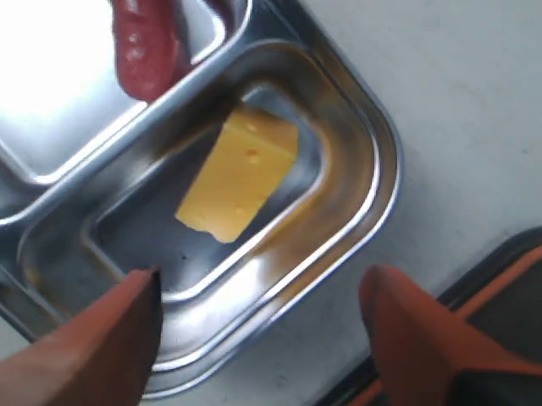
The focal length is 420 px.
Does a rightward nudge carry the red sausage toward the centre or away from the centre of the image?
Answer: toward the centre
To grab the yellow cheese from the side while staying clear of the red sausage, approach from its right or left side, camera's view?
Answer: right
